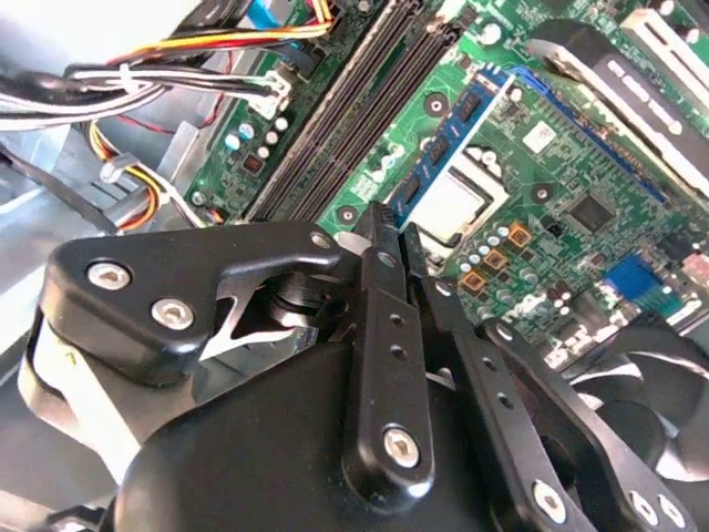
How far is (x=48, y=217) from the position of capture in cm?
18.3

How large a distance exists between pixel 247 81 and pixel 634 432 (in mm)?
220

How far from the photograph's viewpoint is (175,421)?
6.5cm

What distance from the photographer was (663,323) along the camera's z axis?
0.20m

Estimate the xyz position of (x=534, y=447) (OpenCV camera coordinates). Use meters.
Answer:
(0.032, 0.033, 0.078)

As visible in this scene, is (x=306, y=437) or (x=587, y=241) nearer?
(x=306, y=437)

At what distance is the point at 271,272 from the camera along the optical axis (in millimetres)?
105

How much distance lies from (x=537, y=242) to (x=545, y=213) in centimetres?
1.8

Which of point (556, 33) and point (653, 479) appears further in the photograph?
point (556, 33)

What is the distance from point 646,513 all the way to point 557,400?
0.091 ft

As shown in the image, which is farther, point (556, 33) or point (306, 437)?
point (556, 33)

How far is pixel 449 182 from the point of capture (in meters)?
0.23

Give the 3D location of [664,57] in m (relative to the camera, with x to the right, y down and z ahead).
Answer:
(0.133, -0.088, 0.186)

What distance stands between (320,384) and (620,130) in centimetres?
13.7

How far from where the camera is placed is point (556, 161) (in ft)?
0.75

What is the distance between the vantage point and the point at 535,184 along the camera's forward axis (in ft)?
0.77

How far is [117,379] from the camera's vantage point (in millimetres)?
72
